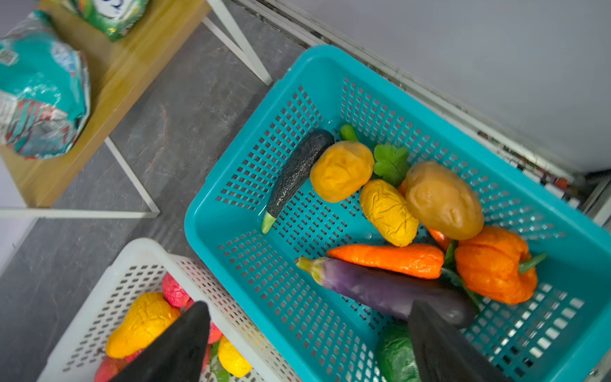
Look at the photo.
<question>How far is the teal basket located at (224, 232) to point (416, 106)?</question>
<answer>10.1 inches</answer>
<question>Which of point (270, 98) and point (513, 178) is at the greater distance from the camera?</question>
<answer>Point (270, 98)</answer>
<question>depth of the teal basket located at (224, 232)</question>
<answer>11.8 inches</answer>
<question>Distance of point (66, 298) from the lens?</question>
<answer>17.7 inches</answer>
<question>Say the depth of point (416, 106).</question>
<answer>8.7 inches</answer>
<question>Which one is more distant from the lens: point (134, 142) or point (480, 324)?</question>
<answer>Point (134, 142)</answer>
